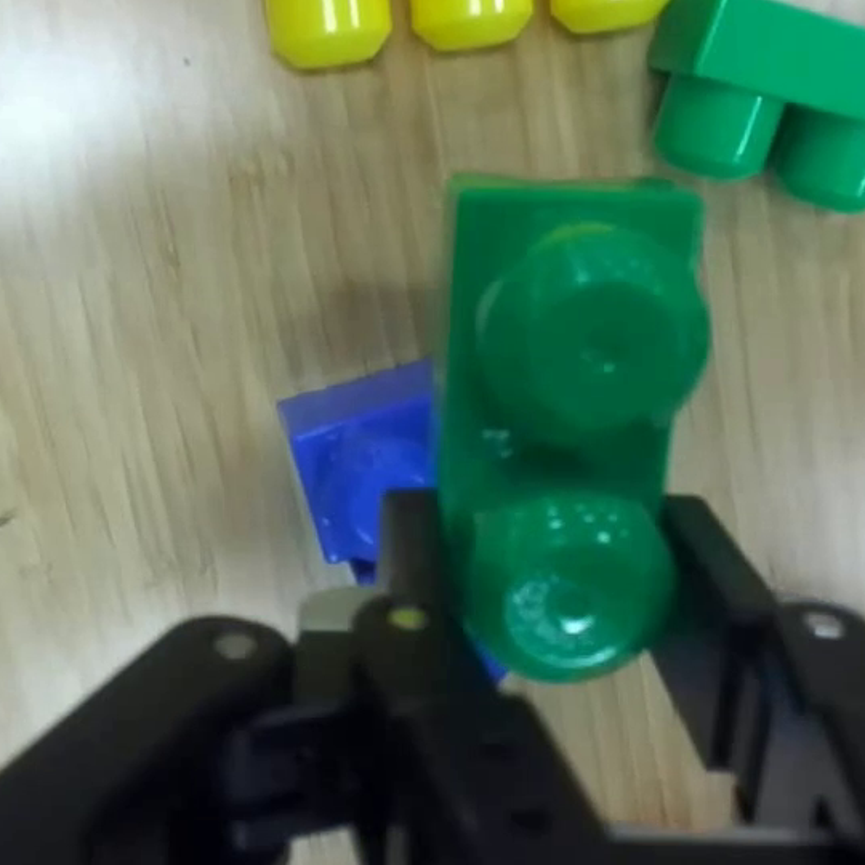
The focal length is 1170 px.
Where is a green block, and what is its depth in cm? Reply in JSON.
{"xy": [806, 92], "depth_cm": 26.0}
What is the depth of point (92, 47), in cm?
26.8
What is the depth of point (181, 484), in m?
0.293
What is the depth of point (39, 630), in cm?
29.6
